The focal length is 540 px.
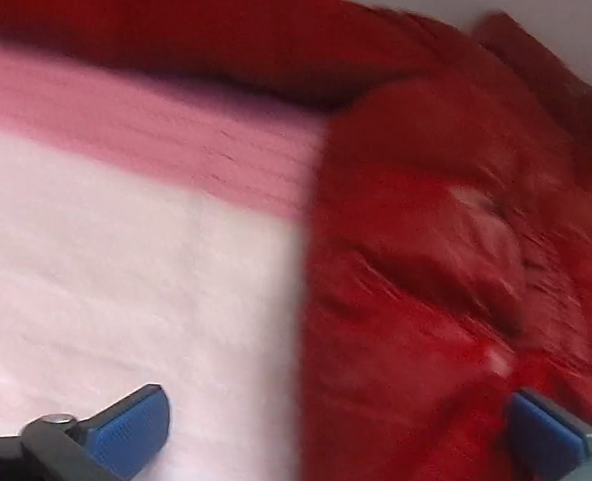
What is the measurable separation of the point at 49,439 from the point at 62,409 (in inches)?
2.43

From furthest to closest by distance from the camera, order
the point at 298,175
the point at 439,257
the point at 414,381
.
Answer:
the point at 298,175
the point at 439,257
the point at 414,381

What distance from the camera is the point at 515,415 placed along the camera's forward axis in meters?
0.128

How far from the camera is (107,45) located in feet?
0.916

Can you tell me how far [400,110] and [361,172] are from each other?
0.063 meters

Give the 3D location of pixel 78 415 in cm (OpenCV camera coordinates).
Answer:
(-6.5, 5.0, 14.2)

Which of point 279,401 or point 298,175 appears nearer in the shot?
point 279,401

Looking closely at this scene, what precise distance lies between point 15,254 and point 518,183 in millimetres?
254

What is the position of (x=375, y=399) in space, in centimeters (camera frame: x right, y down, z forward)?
(2.3, 4.6, 14.9)

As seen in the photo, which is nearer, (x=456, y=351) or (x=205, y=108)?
(x=456, y=351)

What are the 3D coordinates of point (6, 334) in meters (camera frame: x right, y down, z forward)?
(-0.093, 0.028, 0.151)

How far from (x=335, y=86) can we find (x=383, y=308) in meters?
0.190

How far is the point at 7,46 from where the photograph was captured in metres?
0.263

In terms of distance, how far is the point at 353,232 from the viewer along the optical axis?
0.201 metres

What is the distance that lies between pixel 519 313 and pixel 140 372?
0.449 feet

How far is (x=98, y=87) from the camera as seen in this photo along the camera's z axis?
264 millimetres

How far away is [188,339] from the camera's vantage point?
17.8cm

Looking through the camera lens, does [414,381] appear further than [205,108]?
No

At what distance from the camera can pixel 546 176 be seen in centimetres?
31.7

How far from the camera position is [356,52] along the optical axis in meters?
0.318

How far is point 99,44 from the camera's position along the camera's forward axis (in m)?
0.278

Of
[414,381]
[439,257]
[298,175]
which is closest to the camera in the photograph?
[414,381]

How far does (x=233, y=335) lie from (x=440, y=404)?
77 mm
